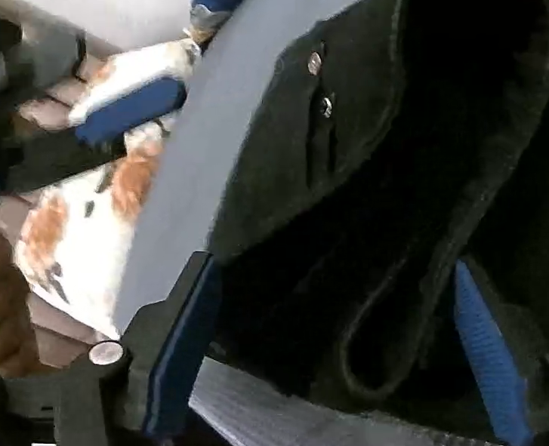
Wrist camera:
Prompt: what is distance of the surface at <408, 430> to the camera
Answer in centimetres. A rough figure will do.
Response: 16

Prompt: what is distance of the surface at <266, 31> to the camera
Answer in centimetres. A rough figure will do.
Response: 52

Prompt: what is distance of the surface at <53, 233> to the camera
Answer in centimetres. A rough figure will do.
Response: 92

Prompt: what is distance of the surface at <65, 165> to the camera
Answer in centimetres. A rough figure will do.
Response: 21

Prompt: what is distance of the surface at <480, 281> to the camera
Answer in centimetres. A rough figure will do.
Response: 10

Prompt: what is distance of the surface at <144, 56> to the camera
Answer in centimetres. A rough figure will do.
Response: 97

